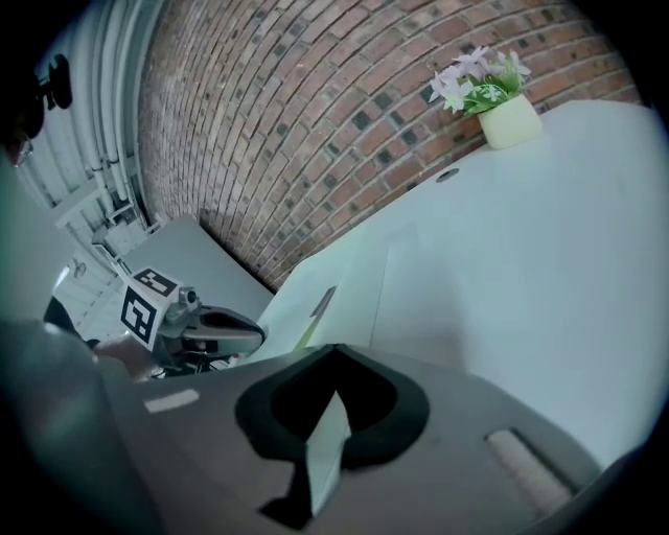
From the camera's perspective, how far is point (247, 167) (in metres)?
0.526

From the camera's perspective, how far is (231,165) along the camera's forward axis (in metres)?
0.536

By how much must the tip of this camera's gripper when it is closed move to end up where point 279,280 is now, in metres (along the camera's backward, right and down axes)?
(-0.887, -0.350, 0.035)

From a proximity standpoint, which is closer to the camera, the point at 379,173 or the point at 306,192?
the point at 379,173

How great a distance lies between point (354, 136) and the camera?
14.16 inches

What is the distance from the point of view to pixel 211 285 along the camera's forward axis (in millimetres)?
755

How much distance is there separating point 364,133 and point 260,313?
39.46 inches

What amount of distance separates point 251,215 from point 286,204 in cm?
24.1

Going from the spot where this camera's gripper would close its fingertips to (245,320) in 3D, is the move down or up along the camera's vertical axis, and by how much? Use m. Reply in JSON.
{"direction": "down", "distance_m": 0.026}

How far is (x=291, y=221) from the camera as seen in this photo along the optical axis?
0.638m

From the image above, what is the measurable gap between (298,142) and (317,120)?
9.2cm

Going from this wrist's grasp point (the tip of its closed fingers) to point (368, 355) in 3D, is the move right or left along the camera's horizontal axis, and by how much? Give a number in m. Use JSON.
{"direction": "right", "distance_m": 0.029}

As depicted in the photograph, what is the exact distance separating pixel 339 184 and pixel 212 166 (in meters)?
0.640

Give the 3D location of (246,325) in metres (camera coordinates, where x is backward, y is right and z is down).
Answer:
(-0.199, -0.125, 0.083)

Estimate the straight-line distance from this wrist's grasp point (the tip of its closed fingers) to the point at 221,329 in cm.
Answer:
15.0

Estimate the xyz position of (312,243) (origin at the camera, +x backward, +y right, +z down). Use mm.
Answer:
(-684, -98, -102)

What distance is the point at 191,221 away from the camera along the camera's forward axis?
0.775 meters

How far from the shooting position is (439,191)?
0.259 m

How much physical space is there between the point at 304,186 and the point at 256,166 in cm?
22.2

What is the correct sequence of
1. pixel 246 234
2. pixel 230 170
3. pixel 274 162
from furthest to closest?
1. pixel 246 234
2. pixel 230 170
3. pixel 274 162

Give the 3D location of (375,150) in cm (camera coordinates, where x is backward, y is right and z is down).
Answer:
(-37.0, 11.4, -32.2)

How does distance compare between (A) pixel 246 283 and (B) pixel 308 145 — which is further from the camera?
(A) pixel 246 283

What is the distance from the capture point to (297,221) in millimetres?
628

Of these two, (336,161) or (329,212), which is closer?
(336,161)

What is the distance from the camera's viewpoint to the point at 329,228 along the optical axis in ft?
1.961

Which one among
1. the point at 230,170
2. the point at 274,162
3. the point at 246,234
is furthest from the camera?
the point at 246,234

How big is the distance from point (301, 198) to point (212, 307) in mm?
475
